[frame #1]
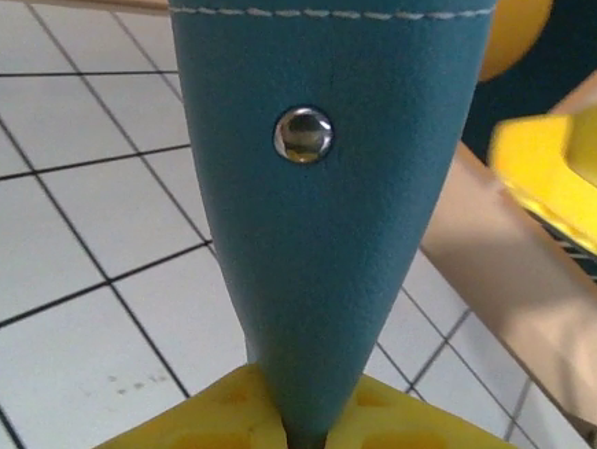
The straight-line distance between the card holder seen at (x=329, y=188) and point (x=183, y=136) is 47.9 cm.
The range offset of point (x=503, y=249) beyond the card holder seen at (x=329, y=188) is 61.2 cm.
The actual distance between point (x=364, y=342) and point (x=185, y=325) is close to 32.8 cm.
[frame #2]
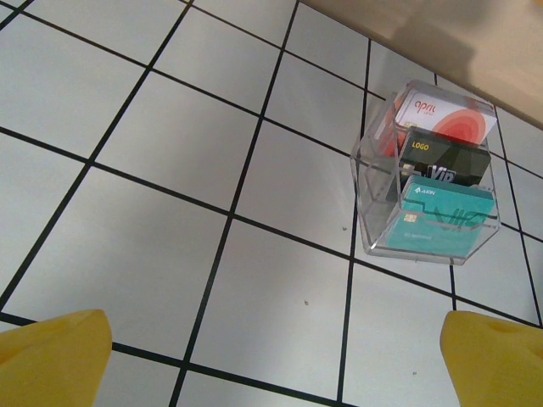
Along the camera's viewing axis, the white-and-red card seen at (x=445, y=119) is 26.7 cm out.
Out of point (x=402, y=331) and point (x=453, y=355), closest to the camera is point (x=453, y=355).
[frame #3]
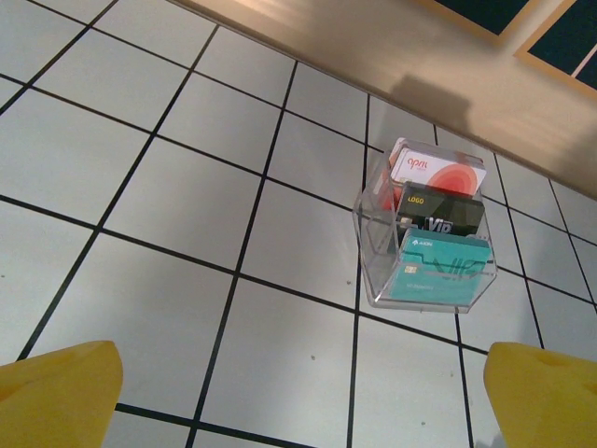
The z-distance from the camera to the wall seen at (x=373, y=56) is 47.0 cm.
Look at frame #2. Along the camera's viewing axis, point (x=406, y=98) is 25.5 cm out.
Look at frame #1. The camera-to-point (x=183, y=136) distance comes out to 51.9 cm.
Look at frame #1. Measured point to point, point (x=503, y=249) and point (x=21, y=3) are 59.3 cm apart.
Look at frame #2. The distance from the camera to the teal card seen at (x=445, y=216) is 26.3 cm.
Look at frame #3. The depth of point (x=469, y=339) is 32.0 cm.
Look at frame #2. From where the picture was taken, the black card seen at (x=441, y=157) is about 26.8 cm away.
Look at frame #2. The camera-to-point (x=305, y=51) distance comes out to 35.5 cm.
